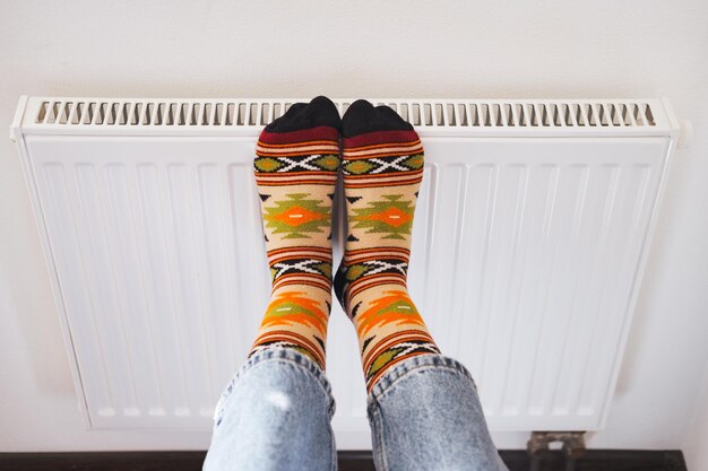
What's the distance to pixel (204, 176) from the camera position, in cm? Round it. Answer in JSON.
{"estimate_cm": 102}

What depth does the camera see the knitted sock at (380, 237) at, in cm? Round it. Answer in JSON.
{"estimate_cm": 106}

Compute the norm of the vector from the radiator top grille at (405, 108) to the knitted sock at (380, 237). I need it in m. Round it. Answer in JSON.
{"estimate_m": 0.14}

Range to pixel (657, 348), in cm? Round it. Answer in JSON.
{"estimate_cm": 124}

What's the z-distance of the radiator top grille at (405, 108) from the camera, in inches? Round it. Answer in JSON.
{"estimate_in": 40}

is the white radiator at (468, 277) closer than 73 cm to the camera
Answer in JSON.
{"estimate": false}

